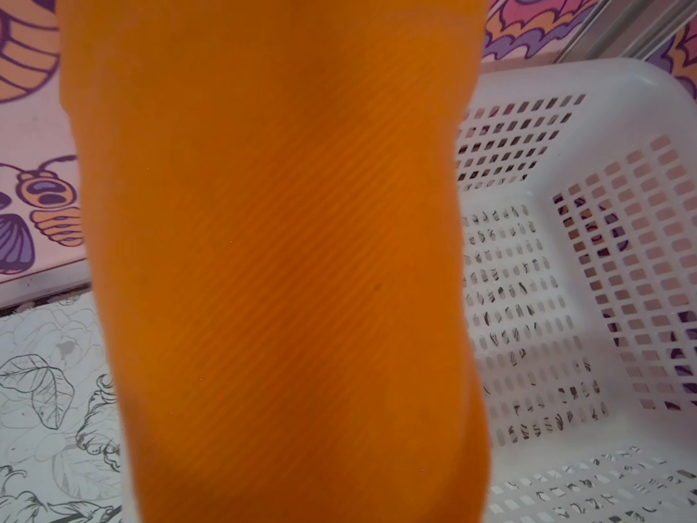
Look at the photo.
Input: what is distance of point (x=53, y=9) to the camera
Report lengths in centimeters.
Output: 11.2 cm
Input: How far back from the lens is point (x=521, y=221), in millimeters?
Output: 303 mm
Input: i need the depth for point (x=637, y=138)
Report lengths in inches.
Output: 9.7 in
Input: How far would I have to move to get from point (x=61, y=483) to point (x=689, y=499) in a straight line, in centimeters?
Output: 44.7 cm
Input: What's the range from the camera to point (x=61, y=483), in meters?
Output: 0.199 m
